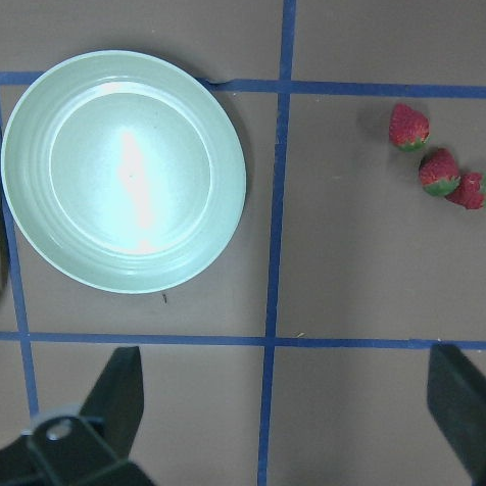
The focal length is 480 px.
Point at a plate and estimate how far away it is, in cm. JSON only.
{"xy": [125, 175], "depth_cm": 40.3}
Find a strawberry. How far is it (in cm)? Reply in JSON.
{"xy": [408, 124], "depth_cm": 37.5}
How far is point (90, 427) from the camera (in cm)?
10.5
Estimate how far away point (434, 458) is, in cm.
52.1
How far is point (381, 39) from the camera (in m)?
0.377
